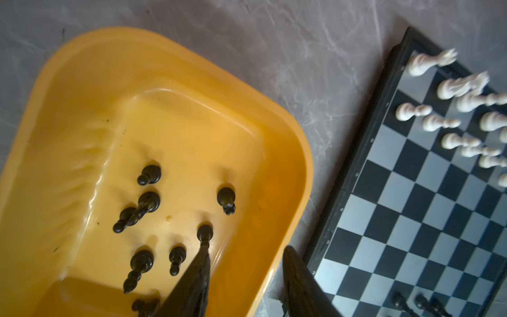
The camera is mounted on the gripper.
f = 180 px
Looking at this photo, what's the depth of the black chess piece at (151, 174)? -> 0.156 m
